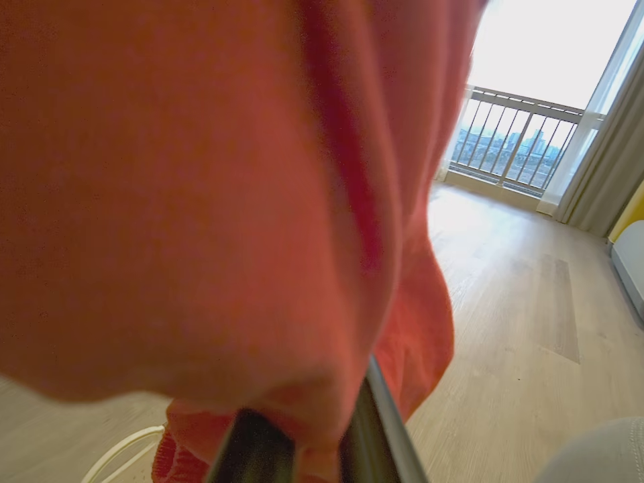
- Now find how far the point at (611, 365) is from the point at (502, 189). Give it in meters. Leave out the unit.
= 2.45
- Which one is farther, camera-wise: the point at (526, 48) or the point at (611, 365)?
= point at (526, 48)
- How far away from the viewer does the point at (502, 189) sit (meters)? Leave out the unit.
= 3.24
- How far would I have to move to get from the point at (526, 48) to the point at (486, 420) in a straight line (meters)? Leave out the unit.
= 3.43
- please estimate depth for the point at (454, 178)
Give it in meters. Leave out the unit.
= 3.44
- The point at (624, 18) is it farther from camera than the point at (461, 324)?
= yes
